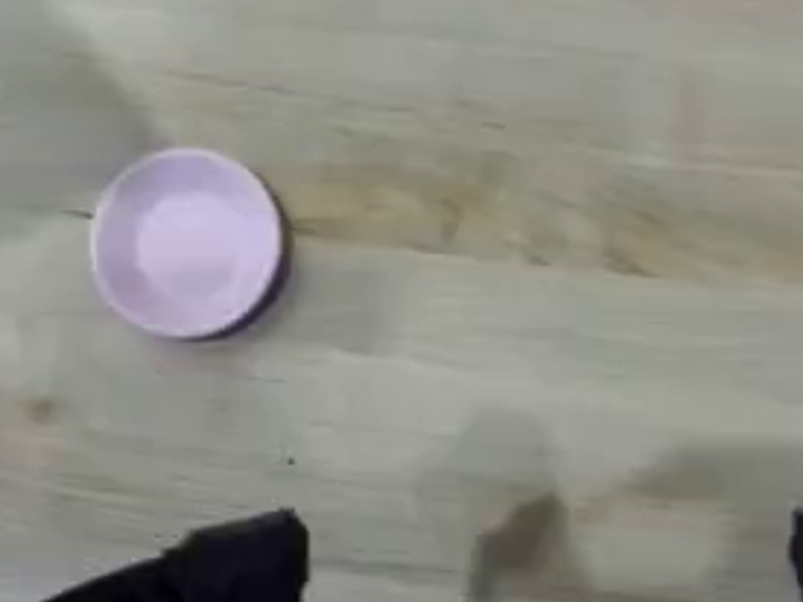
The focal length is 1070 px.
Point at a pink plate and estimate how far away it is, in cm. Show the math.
Location: (188, 217)
Edges: (91, 244), (281, 244)
Apparent span = 281 − 91 = 190 px
Real span ≈ 7.9 cm
Distance from the camera = focal length × real span ÷ apparent span = 1070 × 7.9 ÷ 190 = 44.5 cm
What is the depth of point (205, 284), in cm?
44.5
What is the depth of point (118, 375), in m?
0.45
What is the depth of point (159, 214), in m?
0.45
